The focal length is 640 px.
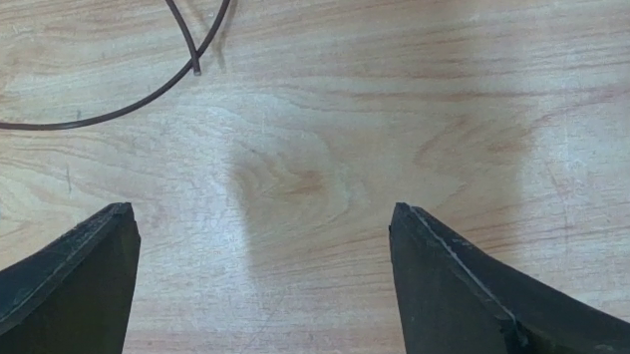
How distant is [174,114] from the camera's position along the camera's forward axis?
0.186 meters

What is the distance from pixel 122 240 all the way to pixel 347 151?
0.070 m

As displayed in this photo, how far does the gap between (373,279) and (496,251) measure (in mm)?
34

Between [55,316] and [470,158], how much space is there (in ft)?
0.379

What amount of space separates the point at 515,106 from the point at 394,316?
0.066 meters

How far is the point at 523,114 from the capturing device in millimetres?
169

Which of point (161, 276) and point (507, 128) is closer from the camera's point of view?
point (507, 128)

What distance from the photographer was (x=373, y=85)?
0.175m

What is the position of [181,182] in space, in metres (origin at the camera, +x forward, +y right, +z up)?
(0.189, -0.040, -0.002)

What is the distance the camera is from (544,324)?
0.082m

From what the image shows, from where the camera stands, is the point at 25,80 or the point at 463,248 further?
the point at 25,80

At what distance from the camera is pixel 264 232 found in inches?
7.35

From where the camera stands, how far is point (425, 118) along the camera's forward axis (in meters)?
0.173

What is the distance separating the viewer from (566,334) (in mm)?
77

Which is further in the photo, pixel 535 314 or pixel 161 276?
pixel 161 276

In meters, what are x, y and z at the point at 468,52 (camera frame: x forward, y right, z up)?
(0.169, 0.039, 0.032)

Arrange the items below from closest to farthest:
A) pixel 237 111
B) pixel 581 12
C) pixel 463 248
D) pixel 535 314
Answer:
pixel 535 314 → pixel 463 248 → pixel 581 12 → pixel 237 111

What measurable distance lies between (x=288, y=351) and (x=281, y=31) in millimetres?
93

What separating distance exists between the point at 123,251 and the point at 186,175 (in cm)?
5.7

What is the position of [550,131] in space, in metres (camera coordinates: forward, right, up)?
(0.168, 0.060, 0.012)

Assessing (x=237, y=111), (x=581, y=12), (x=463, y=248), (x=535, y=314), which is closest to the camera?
(x=535, y=314)

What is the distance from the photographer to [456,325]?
100 millimetres

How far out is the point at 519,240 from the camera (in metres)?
0.174
